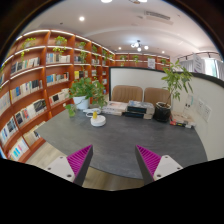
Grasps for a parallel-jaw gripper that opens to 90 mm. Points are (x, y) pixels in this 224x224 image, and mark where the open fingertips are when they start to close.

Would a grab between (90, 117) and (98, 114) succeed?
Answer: Yes

